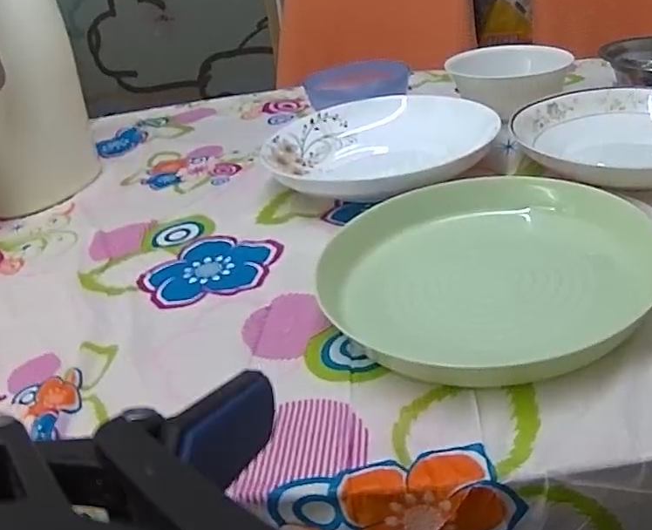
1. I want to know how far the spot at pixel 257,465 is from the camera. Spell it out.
twenty-five centimetres
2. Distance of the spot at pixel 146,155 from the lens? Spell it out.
sixty-three centimetres
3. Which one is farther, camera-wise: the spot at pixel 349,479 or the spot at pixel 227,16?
the spot at pixel 227,16
